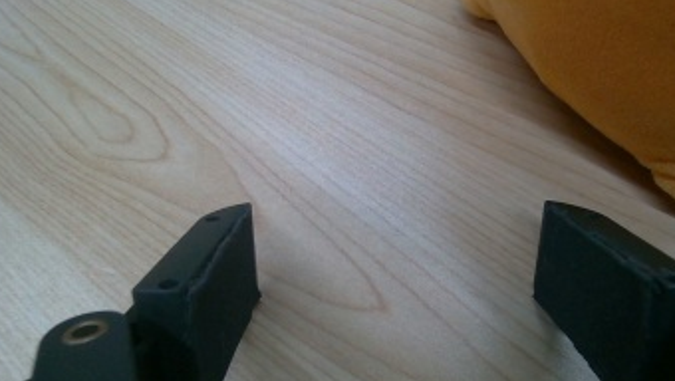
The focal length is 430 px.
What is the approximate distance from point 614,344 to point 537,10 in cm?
7.6

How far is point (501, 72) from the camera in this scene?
0.467ft

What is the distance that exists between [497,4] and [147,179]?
0.110m

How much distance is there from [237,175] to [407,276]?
2.22 inches

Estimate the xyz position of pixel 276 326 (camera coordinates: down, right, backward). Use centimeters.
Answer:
(3.2, -1.4, -10.3)

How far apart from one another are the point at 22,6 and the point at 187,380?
6.92 inches

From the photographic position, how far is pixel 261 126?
13.5 centimetres

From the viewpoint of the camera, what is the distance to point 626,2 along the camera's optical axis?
83 mm

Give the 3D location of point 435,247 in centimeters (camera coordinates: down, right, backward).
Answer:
(1.5, 2.6, -11.1)

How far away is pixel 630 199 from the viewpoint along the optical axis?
0.379 ft

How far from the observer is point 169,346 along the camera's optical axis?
6.2cm

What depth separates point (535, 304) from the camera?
102 mm

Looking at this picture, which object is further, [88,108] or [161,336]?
[88,108]

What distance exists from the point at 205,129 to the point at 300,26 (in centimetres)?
5.4

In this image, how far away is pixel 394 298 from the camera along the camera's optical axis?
0.105m

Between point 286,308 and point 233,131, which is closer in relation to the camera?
point 286,308

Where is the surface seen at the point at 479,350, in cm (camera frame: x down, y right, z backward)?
(3.7, 3.3, -9.8)

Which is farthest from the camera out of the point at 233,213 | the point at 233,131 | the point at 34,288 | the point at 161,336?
the point at 233,131

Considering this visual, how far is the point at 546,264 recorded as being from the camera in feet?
0.277

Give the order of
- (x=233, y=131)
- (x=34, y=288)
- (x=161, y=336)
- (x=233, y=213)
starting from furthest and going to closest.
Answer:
(x=233, y=131) → (x=34, y=288) → (x=233, y=213) → (x=161, y=336)

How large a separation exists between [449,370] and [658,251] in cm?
5.0

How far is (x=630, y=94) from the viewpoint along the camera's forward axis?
0.307 feet

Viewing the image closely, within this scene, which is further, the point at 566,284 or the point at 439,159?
the point at 439,159
